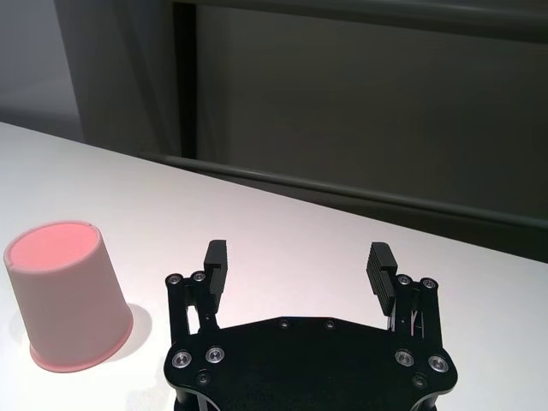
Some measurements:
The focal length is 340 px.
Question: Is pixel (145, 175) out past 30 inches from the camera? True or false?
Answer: False

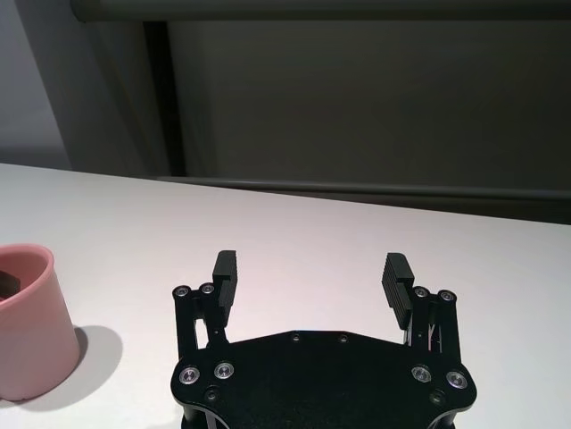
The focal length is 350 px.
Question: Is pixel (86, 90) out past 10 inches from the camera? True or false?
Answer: True

